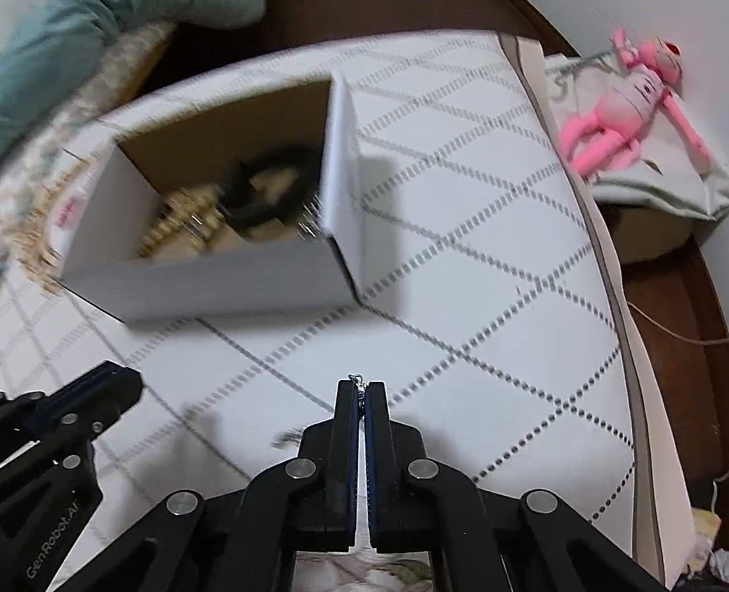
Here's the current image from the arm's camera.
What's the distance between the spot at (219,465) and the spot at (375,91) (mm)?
My estimate is 299 millimetres.
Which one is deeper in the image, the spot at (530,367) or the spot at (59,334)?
I think the spot at (59,334).
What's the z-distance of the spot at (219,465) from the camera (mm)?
184 millimetres, roughly.
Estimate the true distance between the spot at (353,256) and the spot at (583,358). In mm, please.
Estimated: 132 millimetres.
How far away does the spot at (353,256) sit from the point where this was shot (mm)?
Close to 191 millimetres.
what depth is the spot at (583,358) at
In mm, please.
175 millimetres or so.
